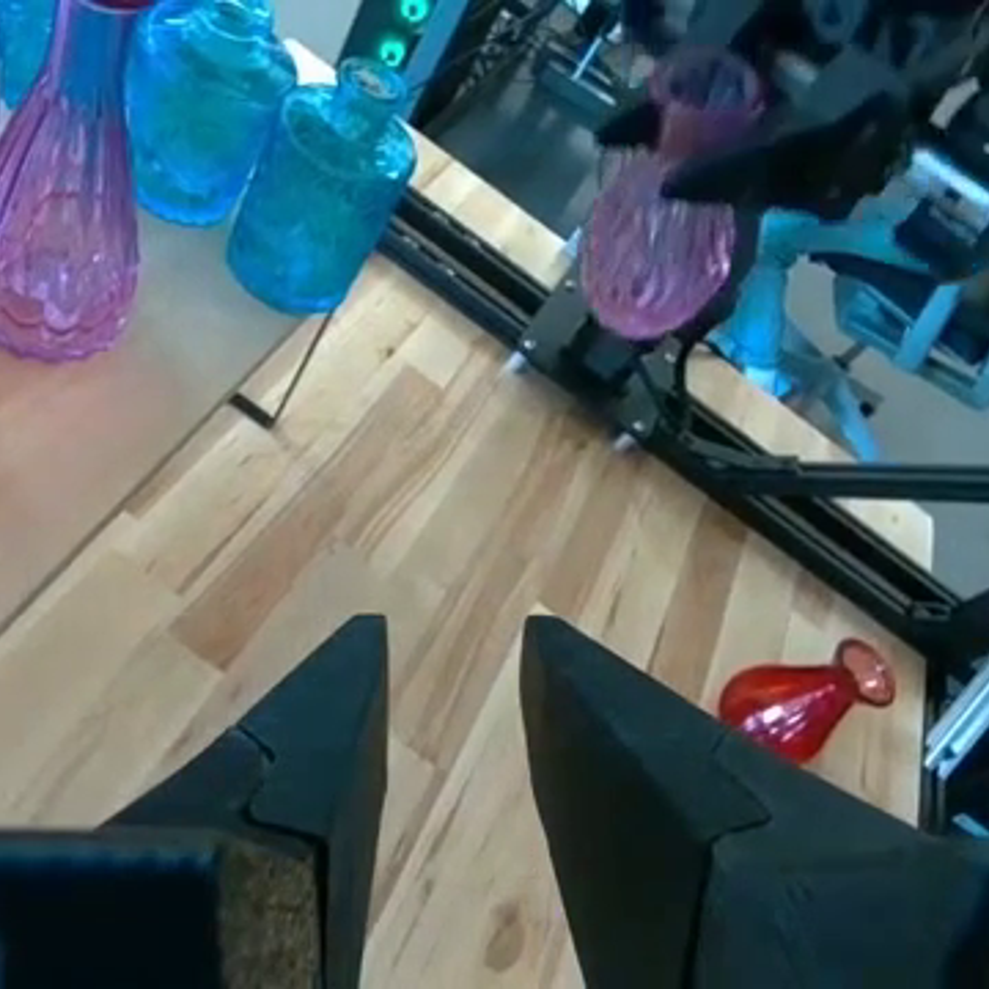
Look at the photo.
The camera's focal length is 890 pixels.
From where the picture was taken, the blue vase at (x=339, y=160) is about 14.7 inches away.
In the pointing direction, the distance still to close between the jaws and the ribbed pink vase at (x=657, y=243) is 10.1 inches.
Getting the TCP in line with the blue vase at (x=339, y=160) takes 1.2 inches left and 2.5 inches up.
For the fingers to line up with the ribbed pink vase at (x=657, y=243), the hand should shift 3.7 inches right.
